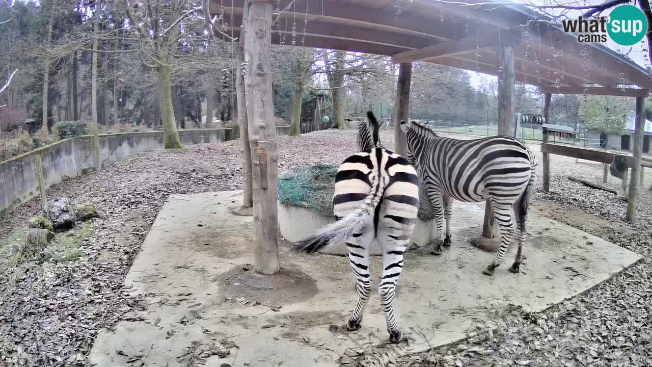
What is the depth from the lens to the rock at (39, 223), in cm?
640.6
